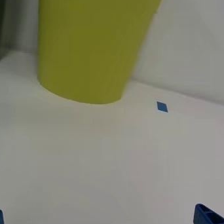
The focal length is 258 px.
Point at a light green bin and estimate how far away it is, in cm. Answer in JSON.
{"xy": [101, 11], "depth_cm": 33.0}
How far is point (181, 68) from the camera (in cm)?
54.3
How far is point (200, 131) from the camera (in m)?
0.434
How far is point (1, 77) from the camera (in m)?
0.420
